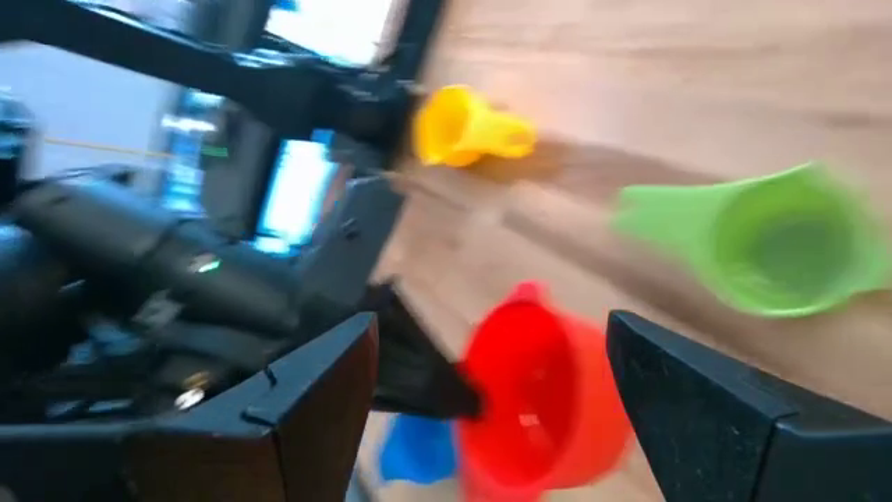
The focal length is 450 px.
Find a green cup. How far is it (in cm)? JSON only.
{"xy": [775, 236], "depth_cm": 23.2}
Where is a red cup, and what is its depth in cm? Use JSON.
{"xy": [544, 441], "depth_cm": 21.2}
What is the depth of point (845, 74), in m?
0.224
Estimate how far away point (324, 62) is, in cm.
50.2
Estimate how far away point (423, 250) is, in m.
0.485
